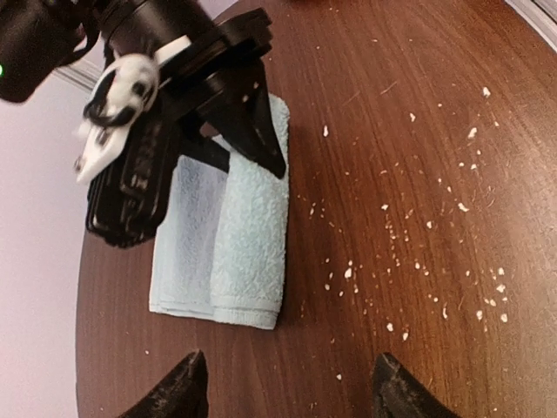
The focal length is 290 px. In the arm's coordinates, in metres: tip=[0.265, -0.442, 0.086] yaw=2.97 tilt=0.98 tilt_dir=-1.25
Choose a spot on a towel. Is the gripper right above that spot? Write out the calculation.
Towel: pixel (219, 256)
Where the gripper would land: (363, 354)
Gap right in the image ≈ -0.069 m
Gap up in the image ≈ 0.058 m
Image right, in the arm's axes = (cos(yaw), sin(yaw)) = (cos(2.97), sin(2.97)) = (-0.985, 0.171)
Image up, in the arm's axes = (-sin(yaw), cos(yaw)) = (-0.171, -0.985)
Move = gap right × image right + gap up × image up = -0.069 × (-0.985, 0.171) + 0.058 × (-0.171, -0.985) = (0.058, -0.069) m
Target = tip + move = (0.265, -0.442) + (0.058, -0.069) = (0.323, -0.511) m
Distance to move = √(0.058² + (-0.069)²) = 0.090 m
Lined up (within 0.02 m)? 0.090 ≥ 0.02, so no
